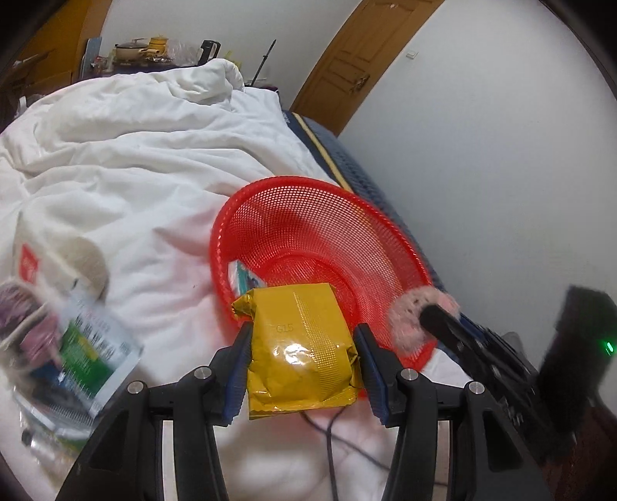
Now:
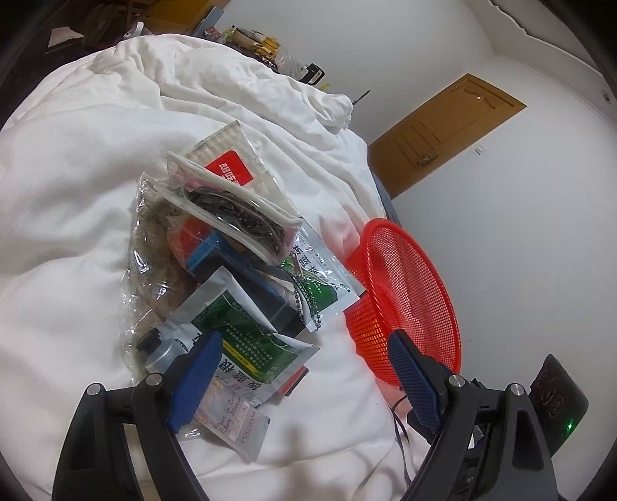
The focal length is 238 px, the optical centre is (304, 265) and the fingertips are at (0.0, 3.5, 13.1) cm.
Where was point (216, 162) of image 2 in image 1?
[22, 260]
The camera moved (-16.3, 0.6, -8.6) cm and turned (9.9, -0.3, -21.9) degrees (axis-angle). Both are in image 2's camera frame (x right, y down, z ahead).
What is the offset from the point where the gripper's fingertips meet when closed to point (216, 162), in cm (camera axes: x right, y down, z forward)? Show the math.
In image 1: (22, 260)
Lens distortion: too large to triangulate
Depth ≈ 18.6 cm
Right of the camera ≈ -7.9 cm
Down from the camera ≈ -9.1 cm
Offset = (right, down, depth) - fingertips = (-7.9, -9.1, 18.6) - (0.0, 3.5, 13.1) = (-7.9, -12.6, 5.5) cm
Between the fingers? no
